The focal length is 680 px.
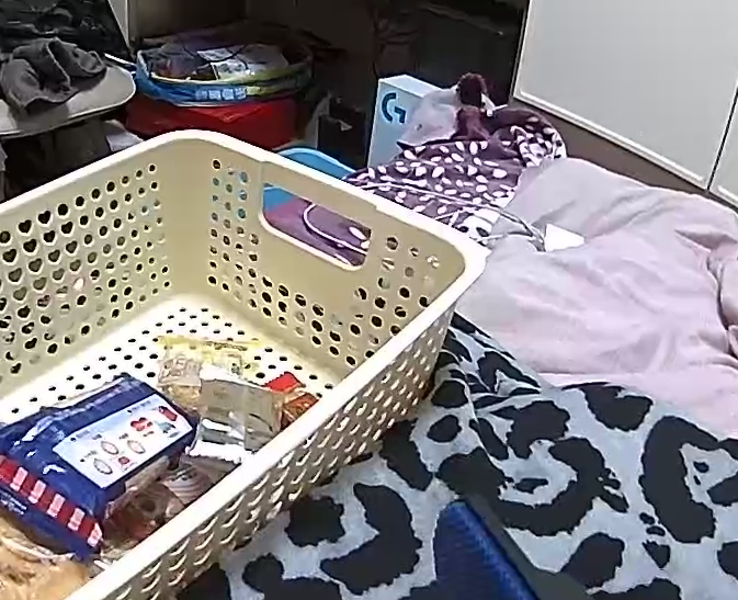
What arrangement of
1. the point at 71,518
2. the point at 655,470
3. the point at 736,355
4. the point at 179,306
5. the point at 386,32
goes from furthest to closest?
the point at 386,32
the point at 736,355
the point at 179,306
the point at 655,470
the point at 71,518

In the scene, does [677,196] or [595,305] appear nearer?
[595,305]

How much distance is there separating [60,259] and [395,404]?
0.181 meters

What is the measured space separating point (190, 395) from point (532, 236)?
741mm

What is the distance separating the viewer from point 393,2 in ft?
5.173

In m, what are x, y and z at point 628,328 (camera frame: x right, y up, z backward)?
(0.262, -0.026, -0.637)

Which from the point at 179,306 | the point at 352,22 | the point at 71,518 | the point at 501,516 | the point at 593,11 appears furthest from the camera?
the point at 352,22

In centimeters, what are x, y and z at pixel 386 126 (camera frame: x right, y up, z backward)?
(4.9, 36.8, -142.7)

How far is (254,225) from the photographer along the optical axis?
36.1 cm

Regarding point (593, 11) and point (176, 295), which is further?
point (593, 11)

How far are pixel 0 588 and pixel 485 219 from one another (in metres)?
0.934

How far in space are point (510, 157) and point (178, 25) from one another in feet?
5.156

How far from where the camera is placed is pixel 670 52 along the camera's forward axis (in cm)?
109.8

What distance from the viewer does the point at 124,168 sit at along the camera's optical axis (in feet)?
1.097

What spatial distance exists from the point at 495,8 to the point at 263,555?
1.420 m

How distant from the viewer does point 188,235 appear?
38.9 cm

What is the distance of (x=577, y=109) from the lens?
127.5 centimetres

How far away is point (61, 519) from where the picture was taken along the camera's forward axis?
0.637 feet

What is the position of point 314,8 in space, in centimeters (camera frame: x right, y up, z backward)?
(-14.3, 101.1, -220.4)

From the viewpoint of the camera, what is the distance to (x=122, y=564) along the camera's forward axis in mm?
152

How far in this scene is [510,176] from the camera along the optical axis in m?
1.193

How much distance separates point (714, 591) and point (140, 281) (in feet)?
1.116

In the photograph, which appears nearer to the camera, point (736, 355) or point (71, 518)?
point (71, 518)
